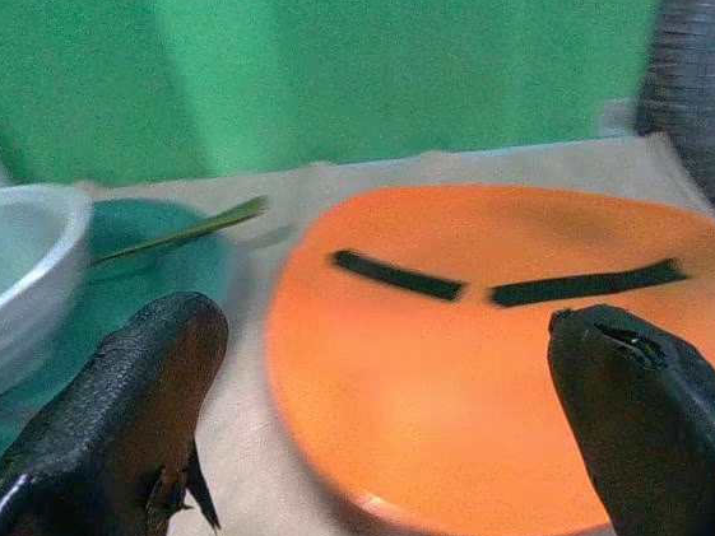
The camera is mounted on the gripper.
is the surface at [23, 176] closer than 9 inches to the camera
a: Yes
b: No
b
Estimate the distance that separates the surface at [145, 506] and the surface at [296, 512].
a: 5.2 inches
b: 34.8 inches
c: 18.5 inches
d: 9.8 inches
a
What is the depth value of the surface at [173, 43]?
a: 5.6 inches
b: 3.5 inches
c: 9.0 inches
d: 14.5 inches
d
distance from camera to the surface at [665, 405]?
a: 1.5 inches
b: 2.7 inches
b
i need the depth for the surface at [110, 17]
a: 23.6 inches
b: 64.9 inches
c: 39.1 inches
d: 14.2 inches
d
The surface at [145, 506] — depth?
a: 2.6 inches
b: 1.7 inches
a
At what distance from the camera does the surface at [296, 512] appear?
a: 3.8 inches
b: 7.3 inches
b
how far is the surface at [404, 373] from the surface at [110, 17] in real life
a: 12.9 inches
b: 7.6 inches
a
